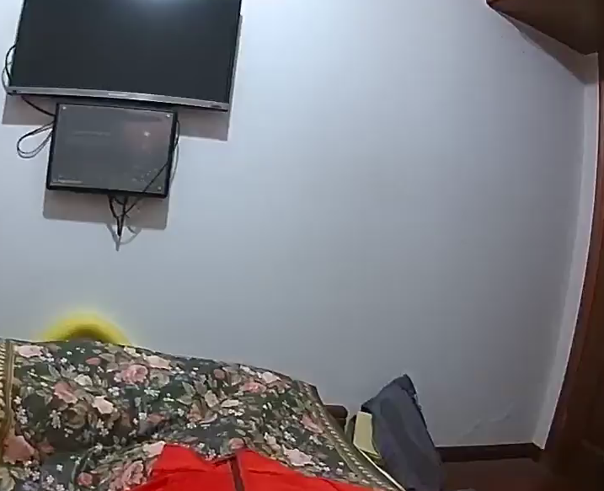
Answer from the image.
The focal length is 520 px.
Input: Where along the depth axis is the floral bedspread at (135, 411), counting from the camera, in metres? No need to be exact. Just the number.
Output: 0.84
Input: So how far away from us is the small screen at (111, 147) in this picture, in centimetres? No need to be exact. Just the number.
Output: 154
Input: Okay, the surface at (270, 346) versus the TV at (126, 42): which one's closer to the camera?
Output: TV at (126, 42)
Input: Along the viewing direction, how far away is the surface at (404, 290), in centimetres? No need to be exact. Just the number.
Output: 201
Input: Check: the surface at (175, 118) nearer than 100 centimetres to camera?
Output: no
